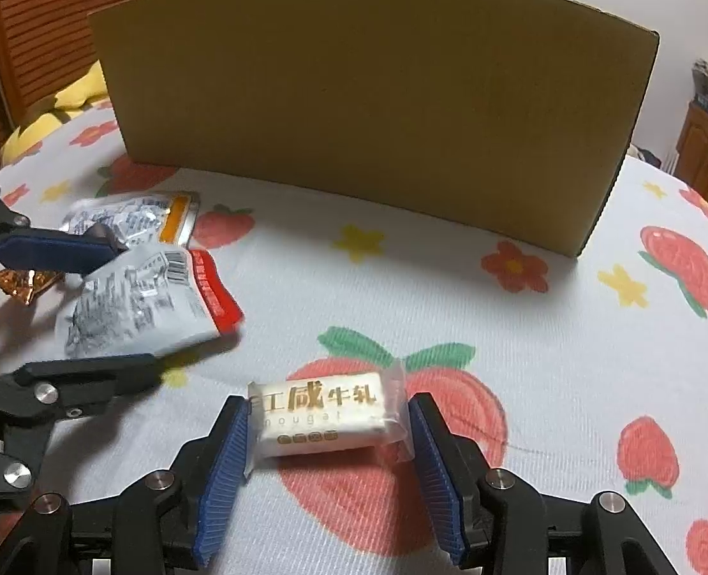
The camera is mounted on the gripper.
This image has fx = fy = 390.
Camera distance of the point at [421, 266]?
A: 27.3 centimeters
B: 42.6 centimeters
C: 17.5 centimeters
C
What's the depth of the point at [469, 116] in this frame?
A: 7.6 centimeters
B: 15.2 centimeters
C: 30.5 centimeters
B
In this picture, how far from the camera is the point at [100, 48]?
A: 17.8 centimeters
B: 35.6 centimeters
A
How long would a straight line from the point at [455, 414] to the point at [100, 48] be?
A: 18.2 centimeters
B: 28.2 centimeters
B
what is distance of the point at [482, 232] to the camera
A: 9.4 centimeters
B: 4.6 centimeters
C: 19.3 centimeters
C
